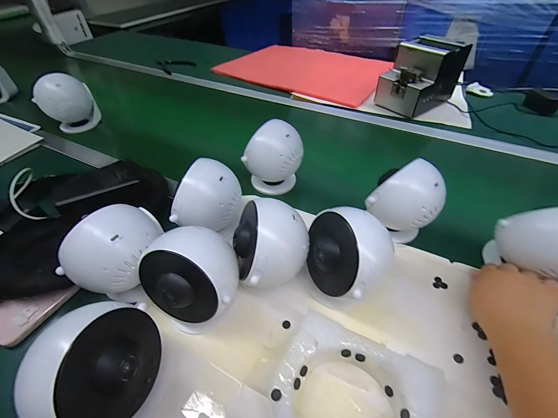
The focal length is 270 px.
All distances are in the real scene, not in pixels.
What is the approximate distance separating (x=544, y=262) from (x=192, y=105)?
1745 millimetres

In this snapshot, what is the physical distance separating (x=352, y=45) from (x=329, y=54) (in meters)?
0.098

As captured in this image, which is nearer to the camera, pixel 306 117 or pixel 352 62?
pixel 352 62

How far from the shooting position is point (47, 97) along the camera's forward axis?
2.012ft

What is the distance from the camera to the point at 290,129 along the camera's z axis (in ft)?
1.484

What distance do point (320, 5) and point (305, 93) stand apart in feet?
1.429

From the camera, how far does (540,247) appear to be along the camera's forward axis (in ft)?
1.046

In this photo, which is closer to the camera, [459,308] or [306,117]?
[459,308]

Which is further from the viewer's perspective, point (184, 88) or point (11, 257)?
point (184, 88)

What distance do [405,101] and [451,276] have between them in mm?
497

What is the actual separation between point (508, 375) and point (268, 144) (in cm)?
39.6

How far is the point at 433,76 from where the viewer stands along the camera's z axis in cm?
67.1

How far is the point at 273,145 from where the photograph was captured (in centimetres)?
44.1

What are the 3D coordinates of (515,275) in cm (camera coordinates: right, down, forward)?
(28.2, 7.9, 32.4)

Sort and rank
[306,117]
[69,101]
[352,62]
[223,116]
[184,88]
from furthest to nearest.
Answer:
[223,116] → [184,88] → [306,117] → [352,62] → [69,101]

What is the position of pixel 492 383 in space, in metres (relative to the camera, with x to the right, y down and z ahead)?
(0.230, 0.188, 0.292)

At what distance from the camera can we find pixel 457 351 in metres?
0.316

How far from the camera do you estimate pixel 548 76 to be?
843 millimetres

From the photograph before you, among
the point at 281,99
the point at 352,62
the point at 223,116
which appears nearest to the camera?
the point at 281,99

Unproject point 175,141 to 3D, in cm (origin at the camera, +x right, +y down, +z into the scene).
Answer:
(-68.4, -44.6, 179.2)

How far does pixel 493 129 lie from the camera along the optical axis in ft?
2.185

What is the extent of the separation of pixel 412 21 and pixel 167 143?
1.473 metres

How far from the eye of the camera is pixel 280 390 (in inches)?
10.27
